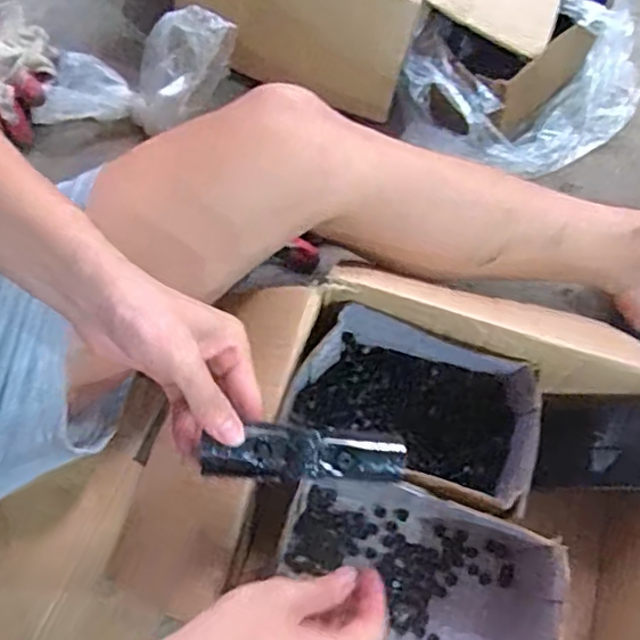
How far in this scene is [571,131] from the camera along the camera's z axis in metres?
0.757

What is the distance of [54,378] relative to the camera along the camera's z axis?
0.514m

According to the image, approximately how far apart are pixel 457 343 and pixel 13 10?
670mm

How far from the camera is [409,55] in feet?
2.271

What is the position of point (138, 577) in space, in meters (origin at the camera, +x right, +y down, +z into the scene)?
(-0.161, 0.228, 0.581)

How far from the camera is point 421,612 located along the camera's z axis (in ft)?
1.855

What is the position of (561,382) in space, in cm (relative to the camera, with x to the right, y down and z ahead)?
(21.1, 5.4, 57.3)

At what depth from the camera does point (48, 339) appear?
1.646 ft

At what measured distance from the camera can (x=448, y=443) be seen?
0.584 metres

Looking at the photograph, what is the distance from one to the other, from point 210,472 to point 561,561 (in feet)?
0.915

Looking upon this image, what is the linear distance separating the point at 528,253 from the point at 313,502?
11.78 inches

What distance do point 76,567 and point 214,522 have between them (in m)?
0.124

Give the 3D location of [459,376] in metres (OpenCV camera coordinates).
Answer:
(0.127, 0.051, 0.599)

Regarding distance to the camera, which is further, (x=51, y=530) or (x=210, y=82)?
(x=210, y=82)

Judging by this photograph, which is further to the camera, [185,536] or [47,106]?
[47,106]

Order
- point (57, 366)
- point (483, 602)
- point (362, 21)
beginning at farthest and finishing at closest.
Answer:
point (362, 21) > point (483, 602) > point (57, 366)

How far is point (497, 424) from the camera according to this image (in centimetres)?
57.9

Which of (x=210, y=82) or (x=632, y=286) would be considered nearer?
(x=632, y=286)

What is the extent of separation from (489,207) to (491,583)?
0.329m

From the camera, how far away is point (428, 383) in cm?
60.5

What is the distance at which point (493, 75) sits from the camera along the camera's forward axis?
26.98 inches

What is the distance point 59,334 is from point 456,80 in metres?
0.463

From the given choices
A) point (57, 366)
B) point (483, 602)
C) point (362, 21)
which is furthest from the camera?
point (362, 21)
